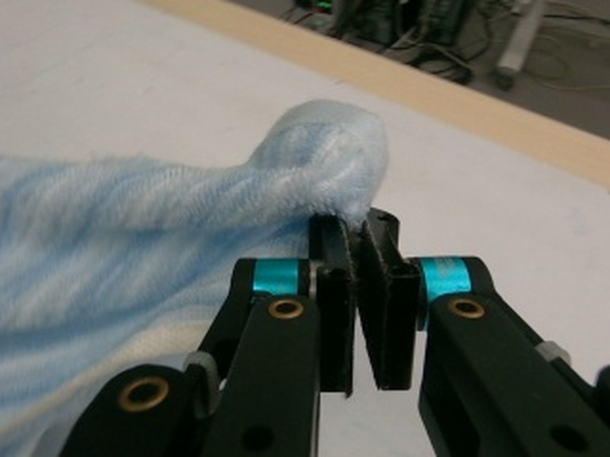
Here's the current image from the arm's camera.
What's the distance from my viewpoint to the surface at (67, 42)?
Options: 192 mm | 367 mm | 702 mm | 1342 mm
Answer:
367 mm
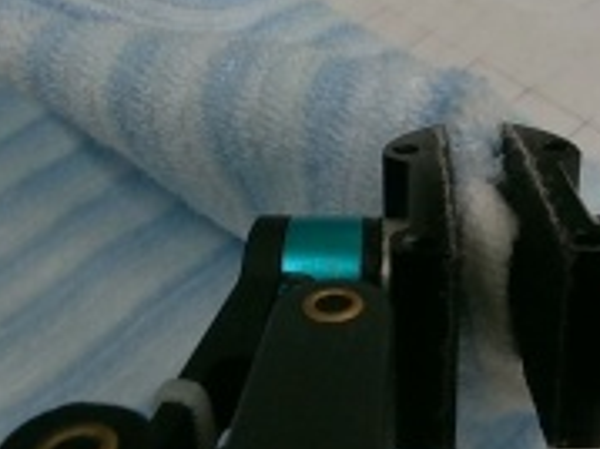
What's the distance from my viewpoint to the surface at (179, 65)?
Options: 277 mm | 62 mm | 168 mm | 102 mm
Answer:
168 mm
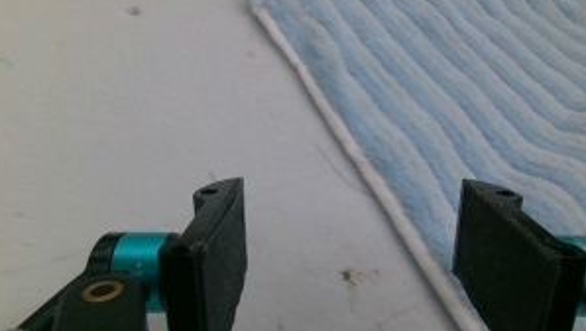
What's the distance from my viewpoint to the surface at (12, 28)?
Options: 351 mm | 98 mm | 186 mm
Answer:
186 mm
